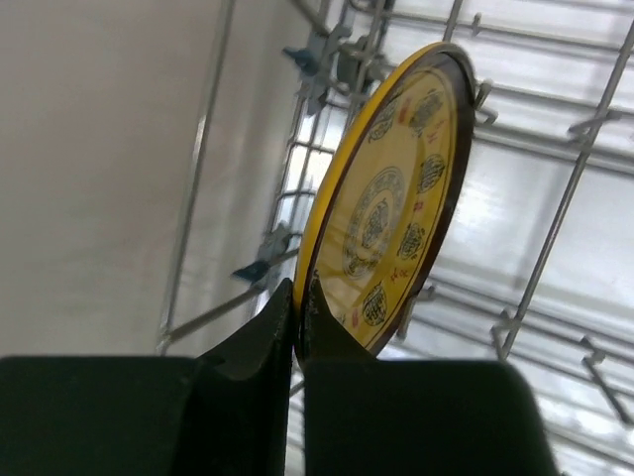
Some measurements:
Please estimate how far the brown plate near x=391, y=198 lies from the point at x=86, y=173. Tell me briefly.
Roughly 0.149 m in a straight line.
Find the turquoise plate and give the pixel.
I don't see the turquoise plate anywhere in the frame.
